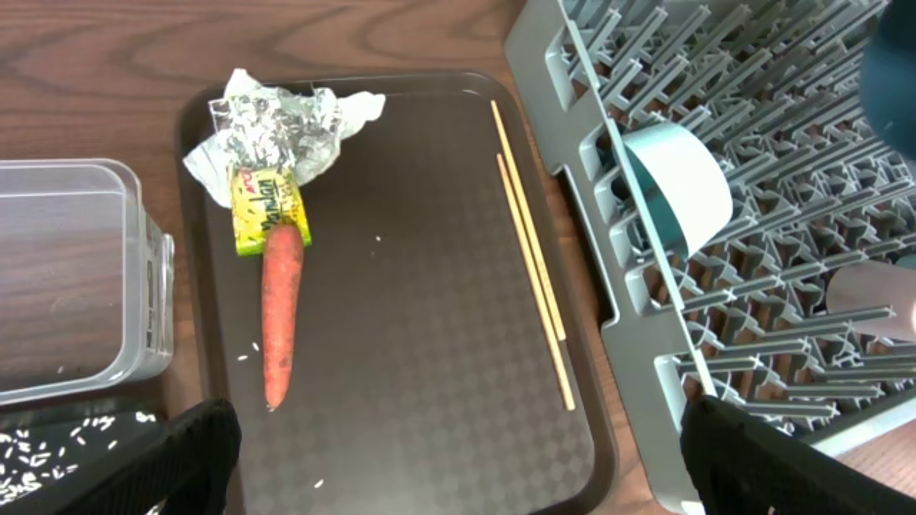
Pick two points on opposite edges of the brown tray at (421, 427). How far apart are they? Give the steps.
True span ~ 30.4 cm
Edge pixels: (197, 323), (566, 281)
Apparent span = sqrt((566 - 197)**2 + (323 - 281)**2) = 371 px
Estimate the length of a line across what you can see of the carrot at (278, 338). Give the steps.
True span ~ 13.5 cm
Edge pixels: (274, 408), (285, 225)
Apparent span = sqrt((285 - 274)**2 + (408 - 225)**2) = 183 px
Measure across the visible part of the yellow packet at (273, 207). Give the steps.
True span ~ 5.3 cm
Edge pixels: (232, 214), (302, 203)
Apparent span = sqrt((302 - 232)**2 + (214 - 203)**2) = 71 px
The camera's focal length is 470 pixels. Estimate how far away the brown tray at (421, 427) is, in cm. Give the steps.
Distance = focal length * true span / apparent span = 470 * 30.4 / 371 = 38.5 cm
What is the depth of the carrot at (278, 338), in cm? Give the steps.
Distance = focal length * true span / apparent span = 470 * 13.5 / 183 = 34.7 cm
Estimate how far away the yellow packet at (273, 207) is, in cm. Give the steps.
Distance = focal length * true span / apparent span = 470 * 5.3 / 71 = 35.1 cm
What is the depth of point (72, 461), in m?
0.303
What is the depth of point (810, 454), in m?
0.069
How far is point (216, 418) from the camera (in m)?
0.088
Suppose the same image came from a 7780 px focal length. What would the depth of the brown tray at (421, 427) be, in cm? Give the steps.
Distance = focal length * true span / apparent span = 7780 * 30.4 / 371 = 637.5 cm
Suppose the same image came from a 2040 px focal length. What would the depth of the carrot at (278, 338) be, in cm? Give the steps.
Distance = focal length * true span / apparent span = 2040 * 13.5 / 183 = 150.5 cm
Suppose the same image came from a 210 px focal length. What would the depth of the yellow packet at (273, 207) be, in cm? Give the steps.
Distance = focal length * true span / apparent span = 210 * 5.3 / 71 = 15.7 cm
